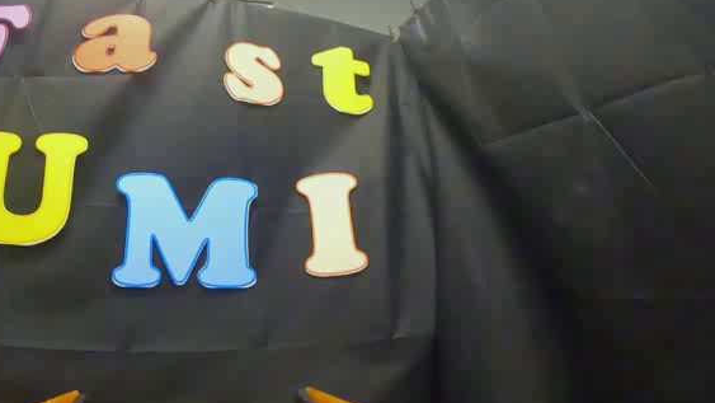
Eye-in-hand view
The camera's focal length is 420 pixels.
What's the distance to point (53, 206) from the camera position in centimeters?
74.2 centimetres
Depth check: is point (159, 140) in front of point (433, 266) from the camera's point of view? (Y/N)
Y
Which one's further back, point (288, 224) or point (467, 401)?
point (288, 224)
